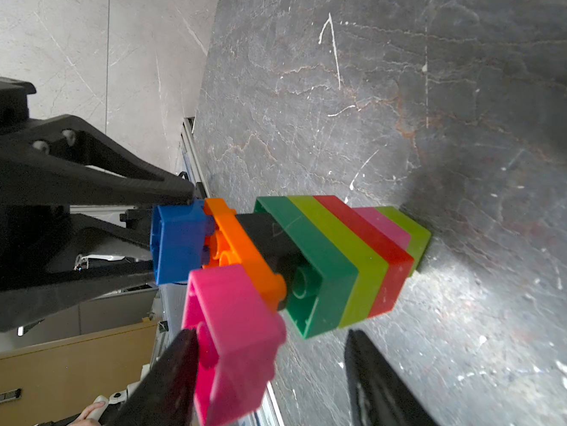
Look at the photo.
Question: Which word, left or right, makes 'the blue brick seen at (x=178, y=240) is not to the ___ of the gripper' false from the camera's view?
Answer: left

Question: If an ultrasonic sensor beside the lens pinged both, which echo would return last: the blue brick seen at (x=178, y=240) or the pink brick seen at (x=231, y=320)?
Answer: the blue brick

